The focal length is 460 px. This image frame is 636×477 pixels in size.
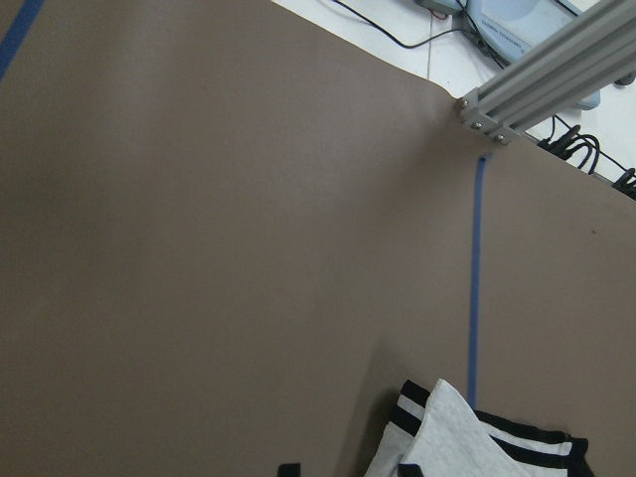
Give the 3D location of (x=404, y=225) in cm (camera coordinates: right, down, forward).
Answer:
(7.5, -1.4, 40.2)

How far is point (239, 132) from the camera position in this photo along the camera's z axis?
351 mm

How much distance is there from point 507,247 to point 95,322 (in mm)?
371

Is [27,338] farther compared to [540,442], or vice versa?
[540,442]

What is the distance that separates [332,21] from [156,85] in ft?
1.097

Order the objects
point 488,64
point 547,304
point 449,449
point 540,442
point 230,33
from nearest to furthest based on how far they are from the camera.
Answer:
point 449,449 < point 230,33 < point 540,442 < point 547,304 < point 488,64

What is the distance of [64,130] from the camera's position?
29.0 centimetres

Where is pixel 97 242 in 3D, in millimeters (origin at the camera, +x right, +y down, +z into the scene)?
(-134, 1, 281)

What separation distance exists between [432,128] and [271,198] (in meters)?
0.199

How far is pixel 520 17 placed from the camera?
74.9 cm

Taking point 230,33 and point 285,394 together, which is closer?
point 285,394

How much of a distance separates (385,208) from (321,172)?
65 millimetres

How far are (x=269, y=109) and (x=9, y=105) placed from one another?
0.577 ft

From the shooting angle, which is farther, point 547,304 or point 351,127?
point 547,304

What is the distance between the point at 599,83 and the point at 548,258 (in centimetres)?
17.7

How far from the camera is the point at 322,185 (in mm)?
373

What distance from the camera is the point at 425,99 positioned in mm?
462

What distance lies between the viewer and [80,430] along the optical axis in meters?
0.250

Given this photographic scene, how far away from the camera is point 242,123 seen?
354mm

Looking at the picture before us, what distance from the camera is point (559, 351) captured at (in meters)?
0.449

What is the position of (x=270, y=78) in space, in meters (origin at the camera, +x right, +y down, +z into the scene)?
(-0.039, -0.134, 0.380)

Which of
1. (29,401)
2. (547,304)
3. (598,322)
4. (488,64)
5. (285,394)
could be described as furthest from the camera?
(488,64)

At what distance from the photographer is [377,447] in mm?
330
